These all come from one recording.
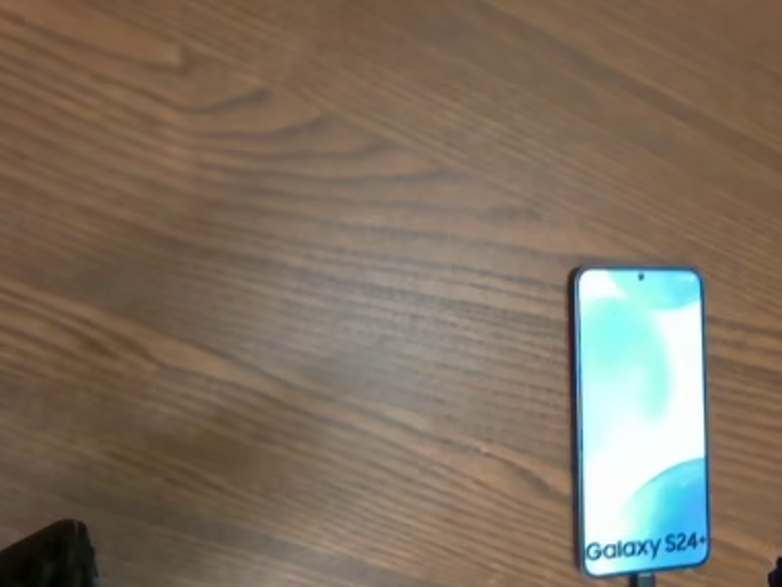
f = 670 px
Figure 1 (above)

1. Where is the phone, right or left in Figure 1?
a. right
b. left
a.
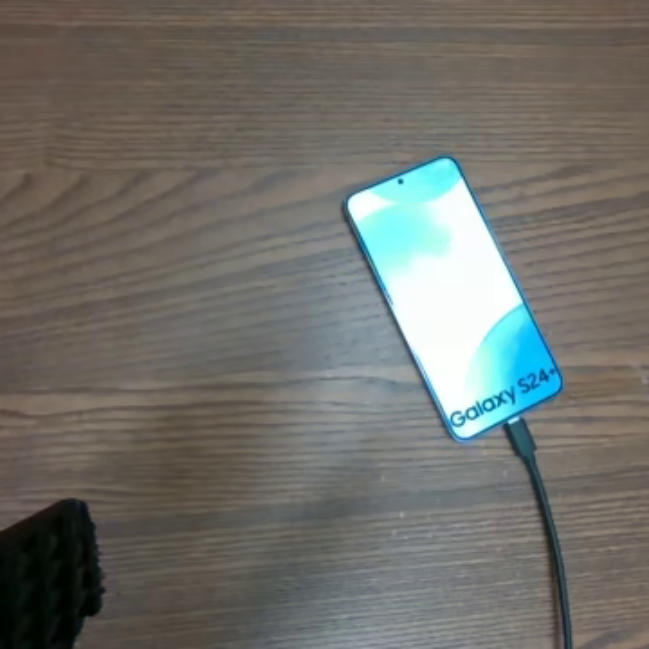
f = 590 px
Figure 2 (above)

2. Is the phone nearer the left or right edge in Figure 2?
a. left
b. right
b.
